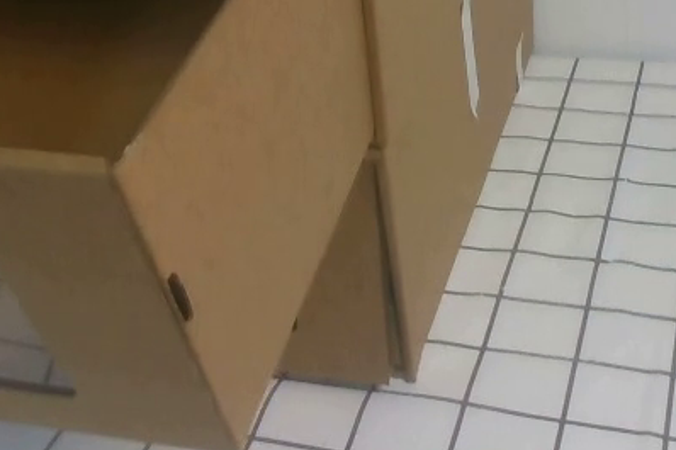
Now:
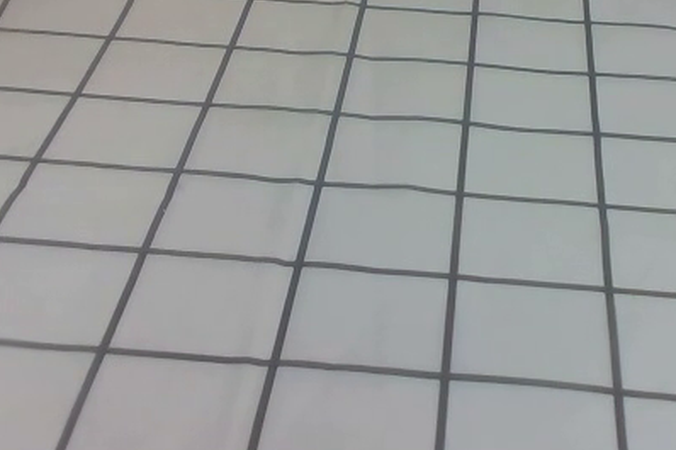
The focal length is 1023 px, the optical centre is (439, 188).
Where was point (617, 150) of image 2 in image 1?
out of view
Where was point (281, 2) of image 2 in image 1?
[588, 428]
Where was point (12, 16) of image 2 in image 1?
[363, 439]
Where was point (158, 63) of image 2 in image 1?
out of view
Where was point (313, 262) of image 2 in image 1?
out of view
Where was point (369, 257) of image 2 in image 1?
out of view
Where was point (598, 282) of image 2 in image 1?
out of view
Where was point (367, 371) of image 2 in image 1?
out of view
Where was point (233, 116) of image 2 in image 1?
out of view
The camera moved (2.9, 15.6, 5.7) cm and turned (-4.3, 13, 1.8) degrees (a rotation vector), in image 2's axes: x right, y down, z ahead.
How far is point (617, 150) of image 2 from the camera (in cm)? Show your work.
In image 1: out of view, so can't triangulate
Depth by eye: about 37.3 cm
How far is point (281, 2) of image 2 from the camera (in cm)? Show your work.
In image 1: (588, 428)
Lens distortion: small
With the camera's turn undone = (588, 428) rotated by (4.3, -13, -1.8) degrees = (360, 345)
Disparity in y = 345 - 2 = 343 px
Pixels from centre = 345 - 188 = 157 px
Depth = (focal length * move down - pixels from centre * move ahead) / disparity = (1023 * 15.6 - 157 * 5.7) / 343 = (15958.8 - 894.9) / 343 = 15063.9 / 343 = 43.9 cm
